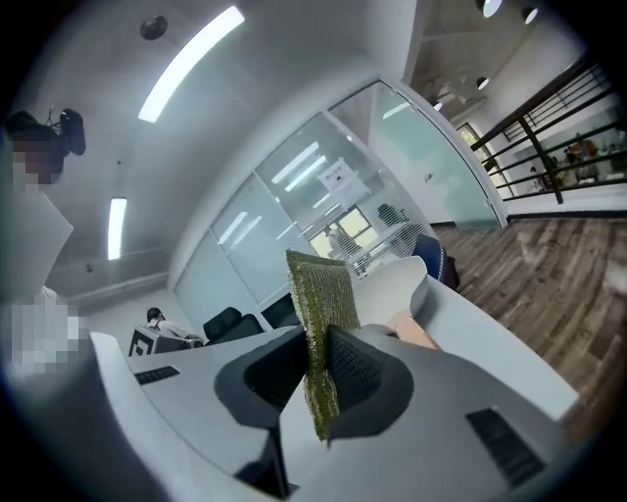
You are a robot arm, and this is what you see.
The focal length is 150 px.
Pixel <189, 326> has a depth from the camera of 2.423 metres.
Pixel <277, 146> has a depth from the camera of 1.534 metres.
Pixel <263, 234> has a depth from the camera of 1.731 metres.
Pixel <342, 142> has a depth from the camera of 1.394 metres.
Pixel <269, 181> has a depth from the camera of 1.627 metres.
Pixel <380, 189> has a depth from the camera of 1.383 metres.
